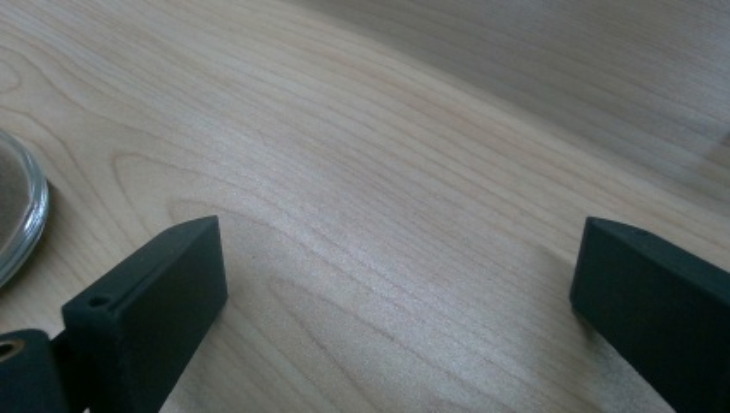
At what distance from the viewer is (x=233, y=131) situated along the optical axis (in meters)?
0.164

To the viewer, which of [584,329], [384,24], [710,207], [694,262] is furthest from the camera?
[384,24]

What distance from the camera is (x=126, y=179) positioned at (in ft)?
0.499

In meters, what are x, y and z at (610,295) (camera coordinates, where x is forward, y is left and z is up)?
(0.085, -0.056, -0.020)

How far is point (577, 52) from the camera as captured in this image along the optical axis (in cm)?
18.7

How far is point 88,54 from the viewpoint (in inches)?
7.37

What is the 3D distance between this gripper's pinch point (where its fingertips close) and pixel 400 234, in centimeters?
2.9

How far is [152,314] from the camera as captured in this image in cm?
6.6

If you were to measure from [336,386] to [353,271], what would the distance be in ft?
0.124

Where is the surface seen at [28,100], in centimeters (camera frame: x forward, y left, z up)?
(17.2, 15.6, 4.9)

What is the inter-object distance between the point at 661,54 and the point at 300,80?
180 mm

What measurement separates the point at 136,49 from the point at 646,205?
244 millimetres

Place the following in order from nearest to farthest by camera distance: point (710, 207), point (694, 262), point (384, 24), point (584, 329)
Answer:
point (694, 262), point (584, 329), point (710, 207), point (384, 24)

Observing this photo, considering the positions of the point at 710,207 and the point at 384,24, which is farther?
the point at 384,24

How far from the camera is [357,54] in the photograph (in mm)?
186

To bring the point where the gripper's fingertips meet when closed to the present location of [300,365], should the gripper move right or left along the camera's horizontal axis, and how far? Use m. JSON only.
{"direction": "left", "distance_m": 0.029}

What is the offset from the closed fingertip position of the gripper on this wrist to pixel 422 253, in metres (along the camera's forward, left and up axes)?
(0.024, -0.012, -0.011)

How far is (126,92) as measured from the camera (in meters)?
0.175

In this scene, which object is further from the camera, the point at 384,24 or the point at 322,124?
the point at 384,24

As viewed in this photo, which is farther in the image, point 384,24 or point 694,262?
point 384,24

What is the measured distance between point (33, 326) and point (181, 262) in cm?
9.5

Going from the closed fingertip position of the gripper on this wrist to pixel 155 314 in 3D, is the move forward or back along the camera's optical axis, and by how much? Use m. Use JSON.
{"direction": "back", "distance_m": 0.046}

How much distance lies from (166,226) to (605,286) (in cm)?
14.3

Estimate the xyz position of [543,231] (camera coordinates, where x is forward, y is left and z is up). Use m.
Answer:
(0.141, -0.067, -0.010)

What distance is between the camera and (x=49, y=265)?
5.31 inches

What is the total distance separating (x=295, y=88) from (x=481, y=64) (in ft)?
0.298

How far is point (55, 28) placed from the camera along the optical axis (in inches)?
7.72
